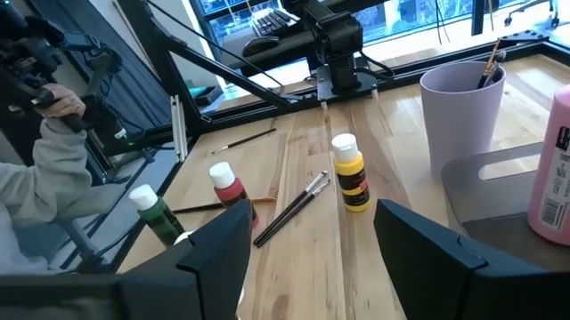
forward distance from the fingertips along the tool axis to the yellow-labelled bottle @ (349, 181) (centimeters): 20.4
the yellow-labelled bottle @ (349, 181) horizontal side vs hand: right
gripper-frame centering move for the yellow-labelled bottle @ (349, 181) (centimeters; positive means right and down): [5.6, 8.4]
